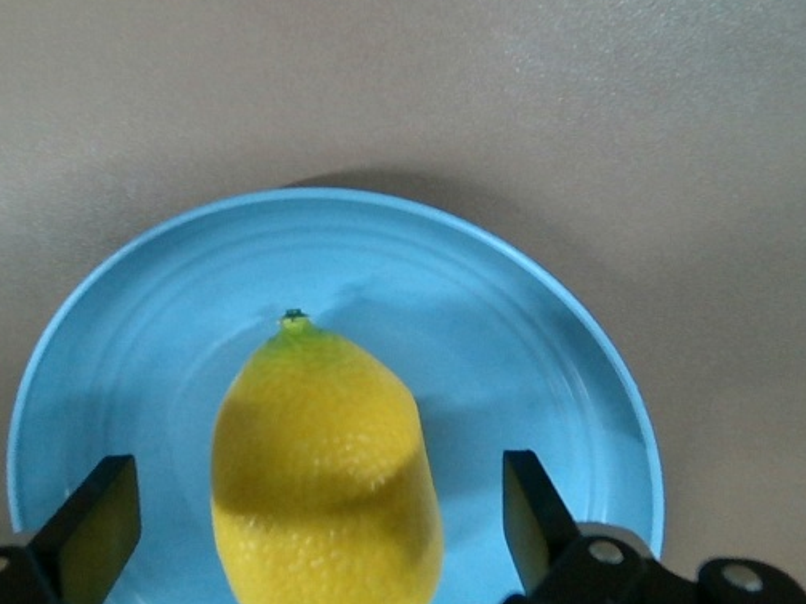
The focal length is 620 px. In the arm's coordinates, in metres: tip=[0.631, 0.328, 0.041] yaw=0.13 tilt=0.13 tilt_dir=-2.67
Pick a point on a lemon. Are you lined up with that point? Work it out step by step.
Lemon: pixel (324, 500)
Where the gripper would land: (321, 460)
Error right in the image: about 0.004 m
Error up in the image: about 0.002 m
Image right, in the arm's axes = (cos(yaw), sin(yaw)) = (cos(0.13), sin(0.13)) = (0.992, 0.130)
Image up, in the arm's axes = (-sin(yaw), cos(yaw)) = (-0.130, 0.992)
Move = error right * image right + error up * image up = 0.004 * (0.992, 0.130) + 0.002 * (-0.130, 0.992) = (0.004, 0.003) m
Goal = tip + move = (0.631, 0.328) + (0.004, 0.003) = (0.635, 0.331) m
Distance to move = sqrt(0.004^2 + 0.003^2) = 0.005 m
Lined up (within 0.02 m)? 0.005 < 0.02, so yes
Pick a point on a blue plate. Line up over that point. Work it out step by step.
Blue plate: pixel (507, 364)
Where the gripper would land: (321, 460)
Error right in the image: about 0.052 m
Error up in the image: about 0.016 m
Image right, in the arm's axes = (cos(yaw), sin(yaw)) = (cos(0.13), sin(0.13)) = (0.992, 0.130)
Image up, in the arm's axes = (-sin(yaw), cos(yaw)) = (-0.130, 0.992)
Move = error right * image right + error up * image up = 0.052 * (0.992, 0.130) + 0.016 * (-0.130, 0.992) = (0.050, 0.023) m
Goal = tip + move = (0.631, 0.328) + (0.050, 0.023) = (0.681, 0.351) m
Distance to move = sqrt(0.050^2 + 0.023^2) = 0.055 m
Already lined up (within 0.02 m)? 0.055 >= 0.02, so no
